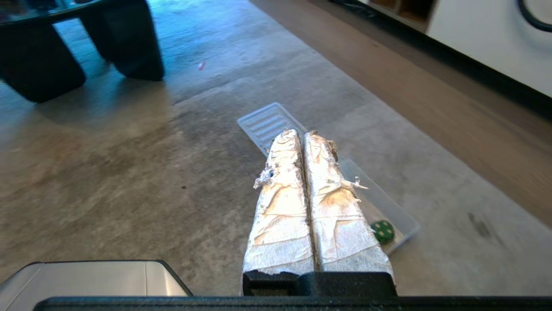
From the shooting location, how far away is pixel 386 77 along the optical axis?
1197 mm

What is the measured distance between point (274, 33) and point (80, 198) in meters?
1.176

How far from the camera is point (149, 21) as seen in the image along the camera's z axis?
39.99 inches

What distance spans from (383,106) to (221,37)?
3.034 ft

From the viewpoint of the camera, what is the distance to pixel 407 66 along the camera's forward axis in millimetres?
1248

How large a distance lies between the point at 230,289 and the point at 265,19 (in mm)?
1445

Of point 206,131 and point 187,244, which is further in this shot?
point 206,131

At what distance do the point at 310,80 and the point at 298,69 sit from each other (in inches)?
3.77

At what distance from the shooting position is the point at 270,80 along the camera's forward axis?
3.960ft

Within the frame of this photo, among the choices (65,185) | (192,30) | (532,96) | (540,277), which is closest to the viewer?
(540,277)

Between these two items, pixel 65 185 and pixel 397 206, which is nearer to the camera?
pixel 397 206

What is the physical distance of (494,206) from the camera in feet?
2.578

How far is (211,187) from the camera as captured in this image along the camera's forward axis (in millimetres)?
866

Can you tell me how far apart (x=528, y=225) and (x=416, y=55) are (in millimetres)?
870

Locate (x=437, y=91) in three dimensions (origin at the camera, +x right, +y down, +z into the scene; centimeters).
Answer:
(66.4, -26.7, 112.5)

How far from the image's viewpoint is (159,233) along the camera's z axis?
0.777 meters

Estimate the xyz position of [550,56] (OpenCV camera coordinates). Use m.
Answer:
(0.877, -0.320, 0.870)

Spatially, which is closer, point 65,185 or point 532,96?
point 65,185

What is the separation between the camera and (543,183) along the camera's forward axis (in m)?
0.835

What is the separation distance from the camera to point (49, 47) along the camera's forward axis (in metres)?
1.071

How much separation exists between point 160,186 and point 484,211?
96.9 centimetres

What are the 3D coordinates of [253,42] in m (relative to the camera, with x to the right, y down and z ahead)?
(-0.116, -0.588, 1.422)

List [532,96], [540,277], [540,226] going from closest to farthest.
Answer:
[540,277], [540,226], [532,96]
